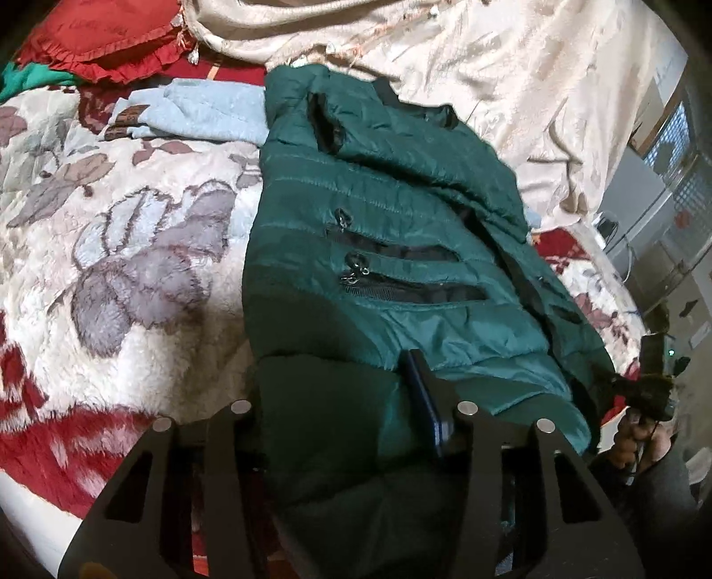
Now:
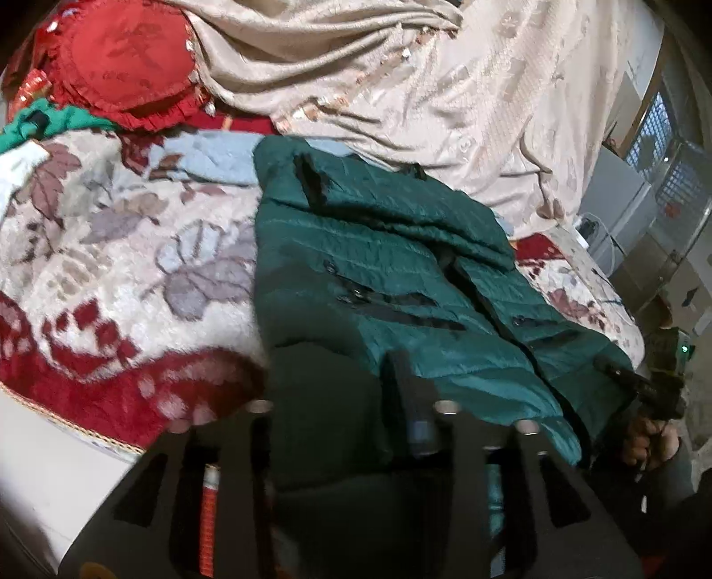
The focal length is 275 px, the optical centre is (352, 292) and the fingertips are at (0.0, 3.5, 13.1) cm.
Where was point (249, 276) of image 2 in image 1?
[194, 279]
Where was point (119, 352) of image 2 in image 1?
[25, 396]
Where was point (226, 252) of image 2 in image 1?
[166, 236]
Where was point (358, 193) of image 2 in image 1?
[374, 146]
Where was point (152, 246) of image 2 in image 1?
[76, 228]
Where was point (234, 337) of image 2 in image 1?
[161, 394]
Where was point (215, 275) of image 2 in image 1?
[144, 276]
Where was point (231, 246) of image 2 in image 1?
[176, 226]
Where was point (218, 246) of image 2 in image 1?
[159, 226]
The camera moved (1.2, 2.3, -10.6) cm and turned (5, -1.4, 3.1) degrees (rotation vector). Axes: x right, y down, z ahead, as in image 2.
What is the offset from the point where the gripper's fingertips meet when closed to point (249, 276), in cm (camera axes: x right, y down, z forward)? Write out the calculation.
Match in image 1: (194, 279)
Lens distortion: too large to triangulate
Depth ≈ 23.8 cm
Right of the camera ≈ -9.4 cm
Down from the camera ≈ -1.4 cm
Offset = (right, down, depth) - fingertips = (-9.4, -1.4, 23.8) - (0.0, 3.5, 13.1) = (-9.4, -4.9, 10.7) cm
Between the fingers? no
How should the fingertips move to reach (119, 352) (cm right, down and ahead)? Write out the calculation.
Match in image 1: (25, 396)
Lens distortion: too large to triangulate
Depth ≈ 15.9 cm
Right of the camera ≈ -18.9 cm
Down from the camera ≈ 4.9 cm
Offset = (right, down, depth) - fingertips = (-18.9, 4.9, 15.9) - (0.0, 3.5, 13.1) = (-18.9, 1.4, 2.8) cm
Between the fingers? no
